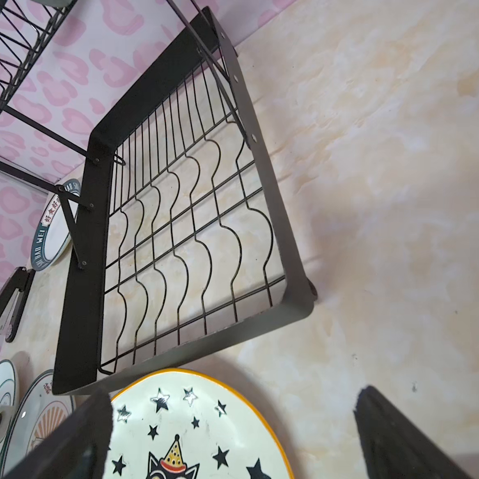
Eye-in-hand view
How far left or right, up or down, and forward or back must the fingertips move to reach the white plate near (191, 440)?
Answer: Head 3.3 cm left, 16.0 cm down and 8.2 cm forward.
